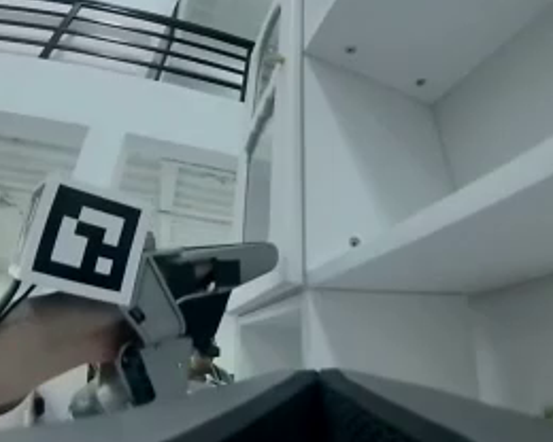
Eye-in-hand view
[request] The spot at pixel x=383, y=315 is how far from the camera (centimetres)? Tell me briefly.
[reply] The spot at pixel x=383, y=315 has a depth from the camera of 30cm.
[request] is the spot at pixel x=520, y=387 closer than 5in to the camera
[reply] nope
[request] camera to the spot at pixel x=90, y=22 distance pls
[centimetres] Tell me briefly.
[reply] From the viewpoint of this photo, the spot at pixel x=90, y=22 is 213cm away.
